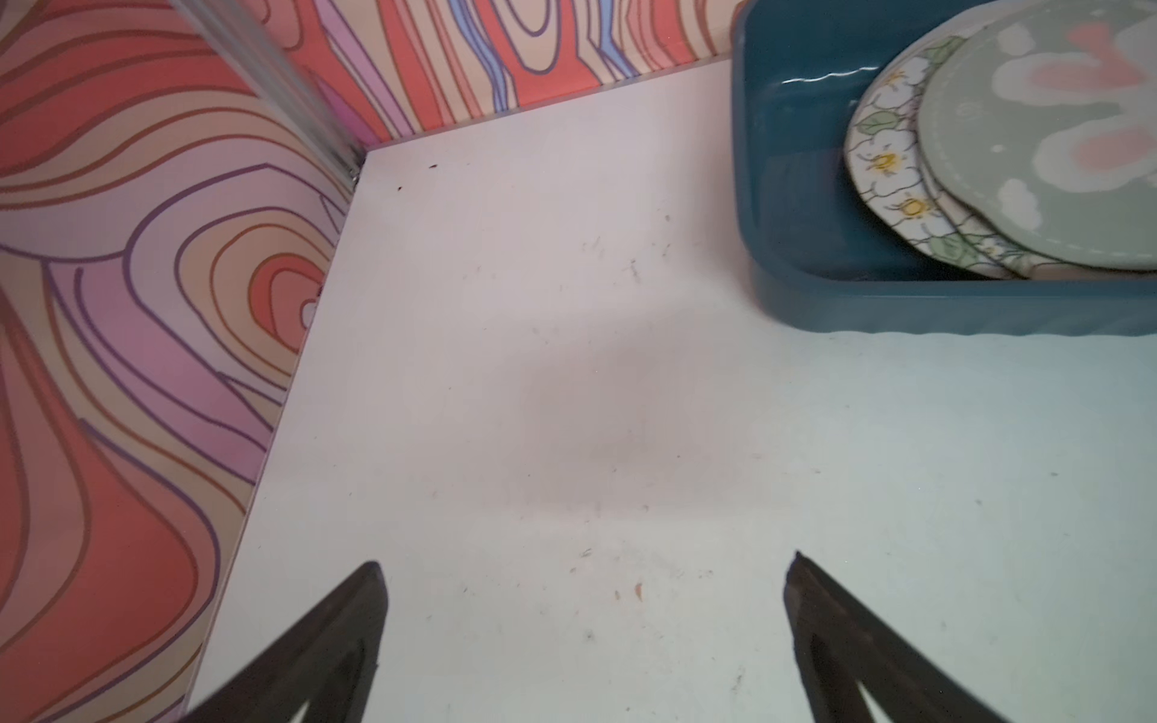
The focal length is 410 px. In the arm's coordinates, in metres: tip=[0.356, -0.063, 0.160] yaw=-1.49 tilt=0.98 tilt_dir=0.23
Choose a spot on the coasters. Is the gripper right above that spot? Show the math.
Coasters: pixel (1033, 175)
Spot straight below the gripper: (641, 587)
Gap right in the image ≈ 0.234 m
Gap up in the image ≈ 0.184 m
Image right, in the arm's axes = (cos(yaw), sin(yaw)) = (cos(-1.49), sin(-1.49)) = (0.081, -0.997)
Image up, in the arm's axes = (-sin(yaw), cos(yaw)) = (0.997, 0.081)
Move = gap right · image right + gap up · image up = 0.234 · (0.081, -0.997) + 0.184 · (0.997, 0.081) = (0.202, -0.218) m
Goal = tip + move = (0.356, -0.063) + (0.202, -0.218) = (0.558, -0.281) m
Length of the move = √(0.202² + (-0.218)²) = 0.297 m
Lined up (within 0.02 m)? 0.297 ≥ 0.02, so no
